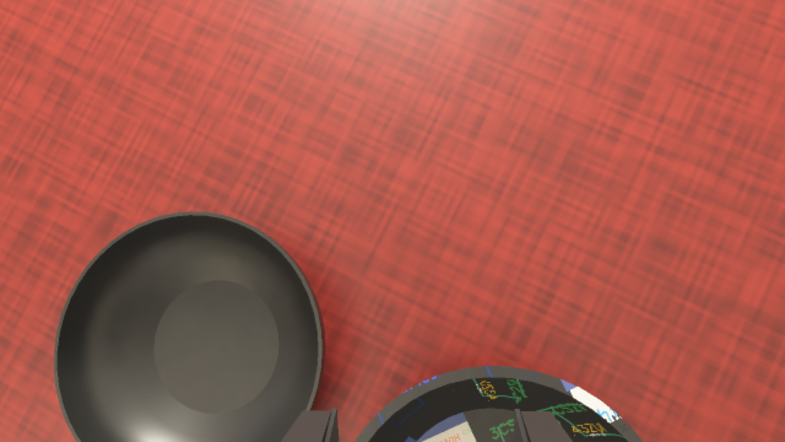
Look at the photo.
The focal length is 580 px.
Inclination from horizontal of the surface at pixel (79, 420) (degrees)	85°
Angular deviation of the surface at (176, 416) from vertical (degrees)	65°
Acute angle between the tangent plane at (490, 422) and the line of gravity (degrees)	90°
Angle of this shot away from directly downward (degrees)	11°
